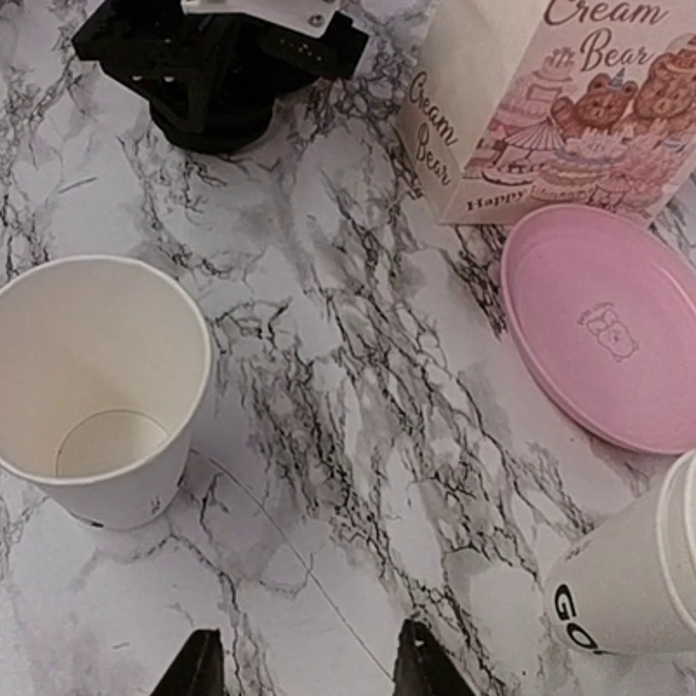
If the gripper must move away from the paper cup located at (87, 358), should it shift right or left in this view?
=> Right.
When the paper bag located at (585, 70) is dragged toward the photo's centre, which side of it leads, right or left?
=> Left.
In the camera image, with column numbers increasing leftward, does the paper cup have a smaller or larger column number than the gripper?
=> Larger.
